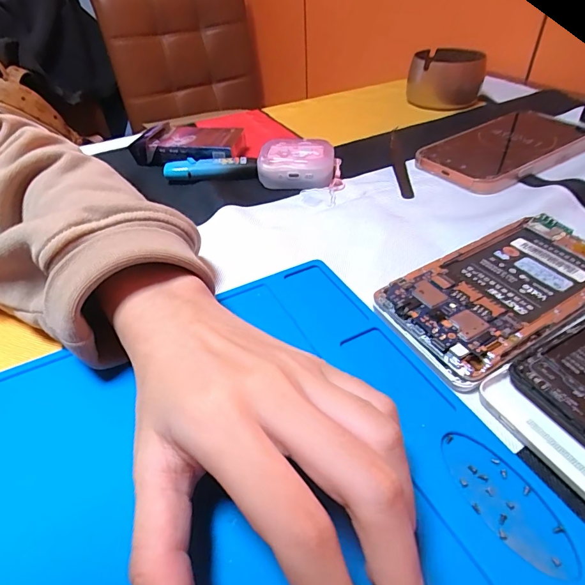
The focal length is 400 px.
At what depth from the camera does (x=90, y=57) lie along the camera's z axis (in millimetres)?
1196

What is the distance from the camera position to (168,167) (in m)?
0.363

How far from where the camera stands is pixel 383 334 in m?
0.213

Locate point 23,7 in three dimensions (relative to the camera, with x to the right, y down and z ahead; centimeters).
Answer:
(-70.5, -74.7, 105.0)

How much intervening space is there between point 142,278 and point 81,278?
0.087ft

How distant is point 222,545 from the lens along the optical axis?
0.469 feet

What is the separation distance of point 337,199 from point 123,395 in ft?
0.723

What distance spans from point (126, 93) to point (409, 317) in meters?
1.185

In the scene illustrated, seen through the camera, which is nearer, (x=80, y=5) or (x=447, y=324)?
(x=447, y=324)

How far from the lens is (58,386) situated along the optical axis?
20.1 centimetres

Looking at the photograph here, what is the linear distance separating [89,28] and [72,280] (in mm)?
1341

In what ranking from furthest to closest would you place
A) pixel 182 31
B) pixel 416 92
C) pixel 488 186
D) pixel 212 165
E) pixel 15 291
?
1. pixel 182 31
2. pixel 416 92
3. pixel 212 165
4. pixel 488 186
5. pixel 15 291

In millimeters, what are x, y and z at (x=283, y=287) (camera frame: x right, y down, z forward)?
(-5, -3, 248)

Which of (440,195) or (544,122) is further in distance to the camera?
(544,122)

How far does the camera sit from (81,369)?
205 mm

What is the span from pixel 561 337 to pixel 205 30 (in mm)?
1332

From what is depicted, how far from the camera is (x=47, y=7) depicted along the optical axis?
3.543 feet

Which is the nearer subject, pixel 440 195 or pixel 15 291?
pixel 15 291

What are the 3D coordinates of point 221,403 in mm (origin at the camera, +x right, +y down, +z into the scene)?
(-21, 32, 116)

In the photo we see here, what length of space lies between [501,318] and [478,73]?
0.400m

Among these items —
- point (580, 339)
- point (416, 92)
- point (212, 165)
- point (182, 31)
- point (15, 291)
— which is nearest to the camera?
point (580, 339)

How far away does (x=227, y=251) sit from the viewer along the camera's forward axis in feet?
1.029

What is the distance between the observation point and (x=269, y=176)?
0.344m
